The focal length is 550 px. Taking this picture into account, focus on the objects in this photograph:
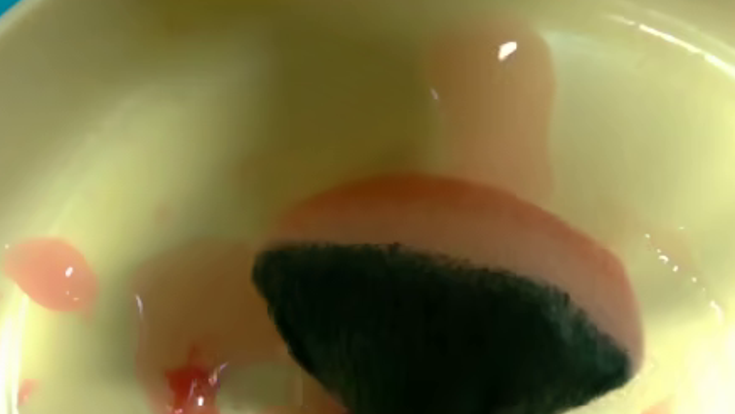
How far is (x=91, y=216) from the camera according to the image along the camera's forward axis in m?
0.093

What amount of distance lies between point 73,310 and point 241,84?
4.8 centimetres

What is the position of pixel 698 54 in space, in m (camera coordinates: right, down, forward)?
(0.050, -0.023, 0.080)

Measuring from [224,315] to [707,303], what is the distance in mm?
82

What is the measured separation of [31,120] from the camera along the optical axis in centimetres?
8.9

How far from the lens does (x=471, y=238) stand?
85 mm

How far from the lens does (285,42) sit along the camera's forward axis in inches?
3.36

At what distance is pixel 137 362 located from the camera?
9.7cm

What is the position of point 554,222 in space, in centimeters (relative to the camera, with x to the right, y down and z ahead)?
(3.0, 0.3, 8.7)

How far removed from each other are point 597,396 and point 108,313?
0.281ft

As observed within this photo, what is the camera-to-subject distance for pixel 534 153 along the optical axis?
0.085 meters

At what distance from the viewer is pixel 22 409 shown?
3.85 inches

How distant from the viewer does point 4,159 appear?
0.090 meters

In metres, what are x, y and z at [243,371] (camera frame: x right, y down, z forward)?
(-0.021, 0.028, 0.095)

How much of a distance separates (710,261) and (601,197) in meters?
0.022

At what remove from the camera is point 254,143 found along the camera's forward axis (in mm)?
90

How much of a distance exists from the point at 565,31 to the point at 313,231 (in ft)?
0.163
